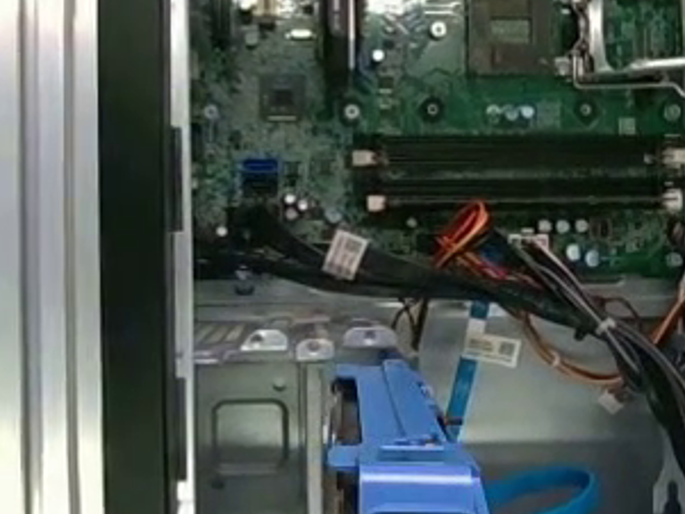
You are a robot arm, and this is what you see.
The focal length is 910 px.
Q1. What's the camera depth reading for point (240, 80)? Roughly is fine.
A1. 42cm

Q2. Estimate the distance from the camera to point (474, 296). Roughly is fine.
A2. 37cm

Q3. I want to know how far point (235, 3) is from the camera. Roughly is fine.
A3. 42cm

Q4. If I drew a straight line from point (472, 285) to point (240, 80), how long would it be? Roughly is fine.
A4. 15cm

Q5. Find the distance between point (674, 424) and the camera. Roughly is fine.
A5. 35cm

Q6. From the camera, how far is point (586, 487)? Roughly is fine.
A6. 30cm

Q7. What's the distance from my viewpoint to point (472, 285)? Roughly is fine.
A7. 36cm

